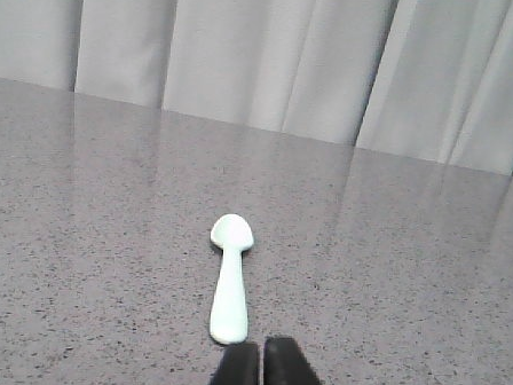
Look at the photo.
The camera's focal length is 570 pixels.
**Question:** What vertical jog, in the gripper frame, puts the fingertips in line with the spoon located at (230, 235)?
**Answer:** For the arm to point straight at the spoon located at (230, 235), its up/down shift in the tool frame is 8.3 centimeters down.

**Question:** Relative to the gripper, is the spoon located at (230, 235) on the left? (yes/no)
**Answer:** Yes

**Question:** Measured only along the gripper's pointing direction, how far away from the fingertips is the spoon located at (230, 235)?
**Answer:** Along the gripper's pointing direction, the spoon located at (230, 235) lies ahead of the fingertips by 29.0 centimeters.

